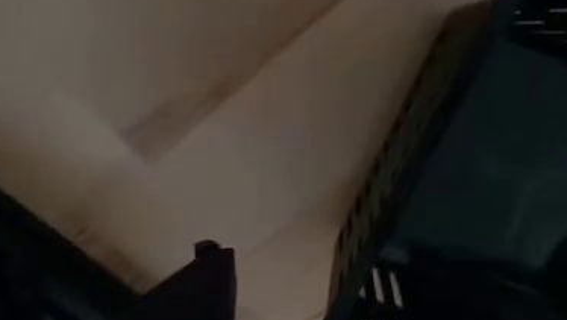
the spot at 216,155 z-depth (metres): 0.165
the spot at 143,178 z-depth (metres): 0.166
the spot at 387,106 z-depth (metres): 0.162
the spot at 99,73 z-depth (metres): 0.149
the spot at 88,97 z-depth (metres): 0.152
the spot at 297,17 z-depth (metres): 0.146
